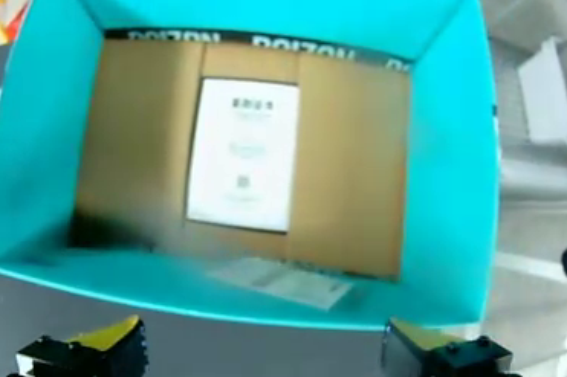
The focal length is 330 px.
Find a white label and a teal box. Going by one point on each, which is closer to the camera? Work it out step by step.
White label: pixel (243, 148), depth ~ 34.3 cm
Teal box: pixel (427, 25), depth ~ 25.6 cm
Compare the depths: 25.6 < 34.3
Answer: teal box
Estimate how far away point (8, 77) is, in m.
0.19
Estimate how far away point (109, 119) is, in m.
0.34
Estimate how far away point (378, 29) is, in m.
0.28
